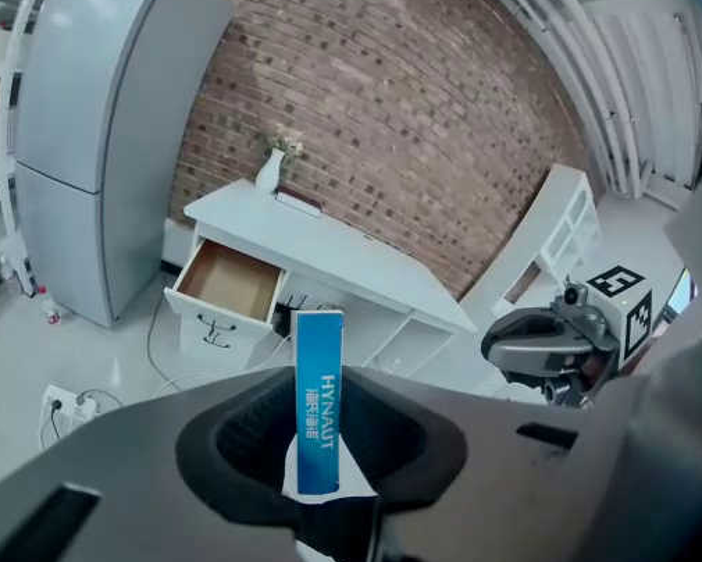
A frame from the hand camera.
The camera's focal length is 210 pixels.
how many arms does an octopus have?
an octopus has eight arms.
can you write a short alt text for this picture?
a gripper holds a slim blue box in a room with a brick wall, a white desk and a tall fridge.
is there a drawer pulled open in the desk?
yes, one of the desk's drawers is pulled open.
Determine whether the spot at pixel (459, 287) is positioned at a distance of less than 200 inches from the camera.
yep
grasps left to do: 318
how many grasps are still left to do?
there are 318 grasps left to do.
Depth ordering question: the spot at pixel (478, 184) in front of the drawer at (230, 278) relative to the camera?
nope
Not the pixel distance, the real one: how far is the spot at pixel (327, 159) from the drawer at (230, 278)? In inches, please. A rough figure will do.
32 inches
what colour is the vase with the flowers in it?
the vase is white.
